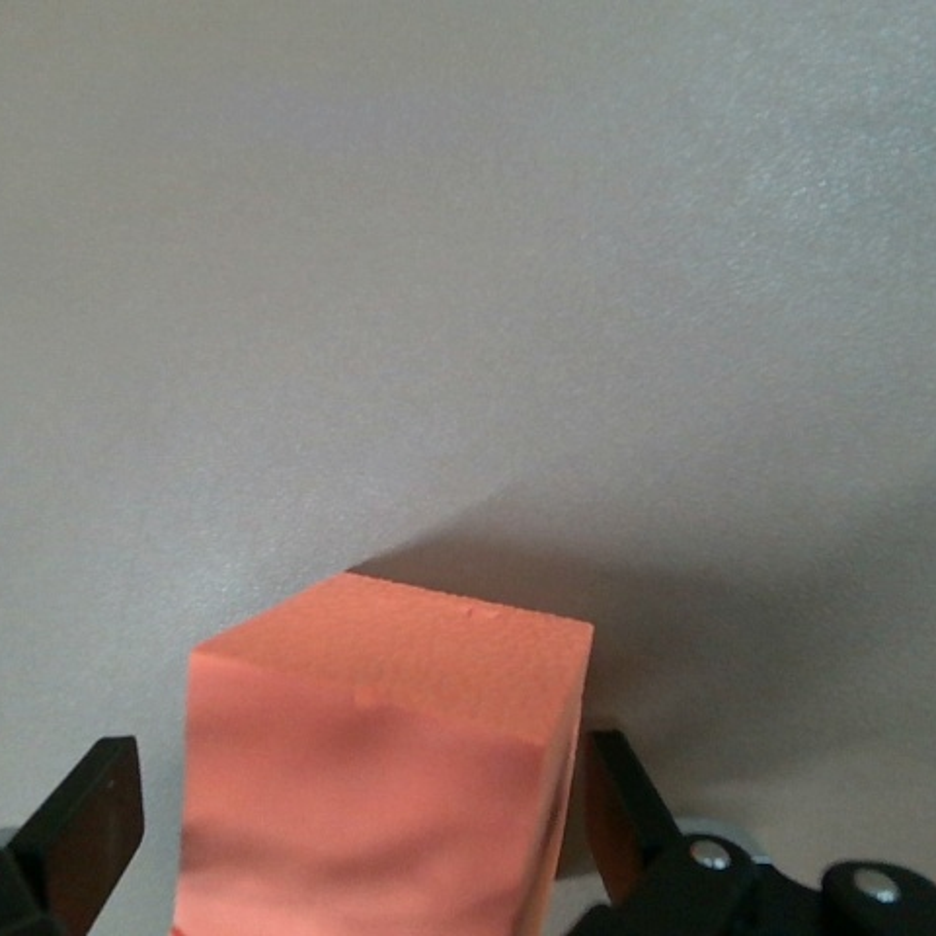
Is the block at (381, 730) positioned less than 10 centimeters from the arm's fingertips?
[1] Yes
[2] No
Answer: 1
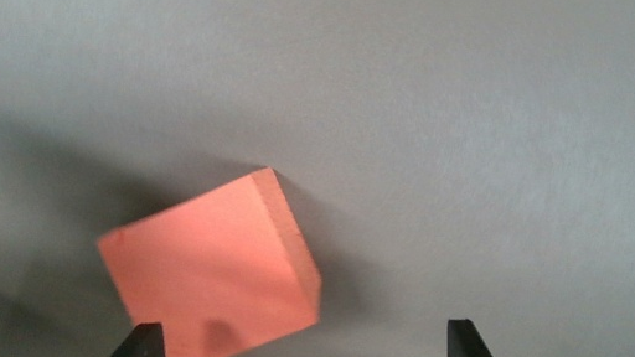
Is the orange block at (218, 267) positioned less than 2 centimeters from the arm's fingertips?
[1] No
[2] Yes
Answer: 1
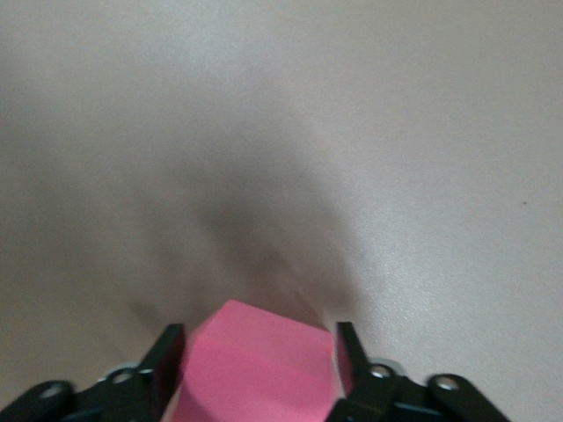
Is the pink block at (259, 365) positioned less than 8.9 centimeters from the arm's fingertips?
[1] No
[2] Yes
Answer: 2
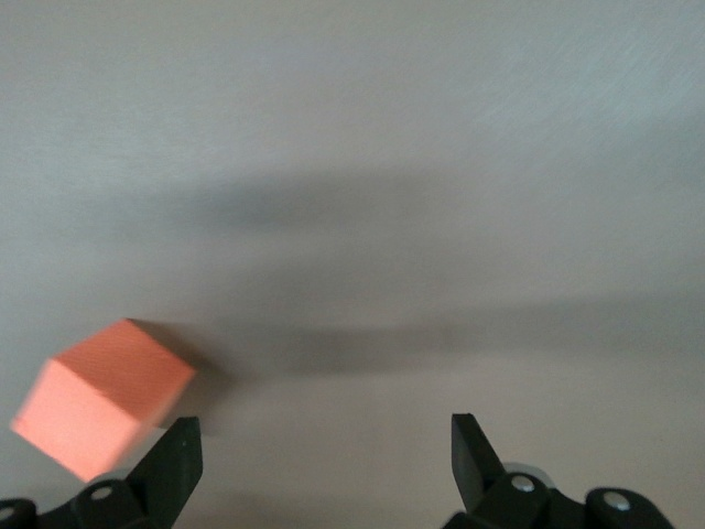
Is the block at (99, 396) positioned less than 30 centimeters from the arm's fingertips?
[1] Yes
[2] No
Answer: 1
